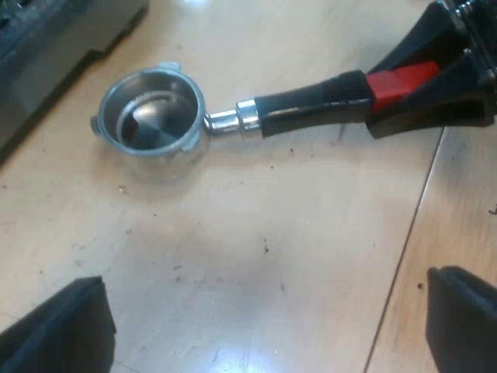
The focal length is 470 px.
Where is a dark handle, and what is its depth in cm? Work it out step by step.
Position in the image: (342, 99)
Edges: (259, 119), (373, 93)
Size in pixels = √((373 - 259)² + (119 - 93)²) = 117 px
Actual size ≈ 7.1 cm
Depth = focal length · actual size / size in pixels = 470 · 7.1 / 117 = 28.5 cm
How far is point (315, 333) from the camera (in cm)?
27.6
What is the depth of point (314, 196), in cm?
32.1
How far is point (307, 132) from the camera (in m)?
0.347
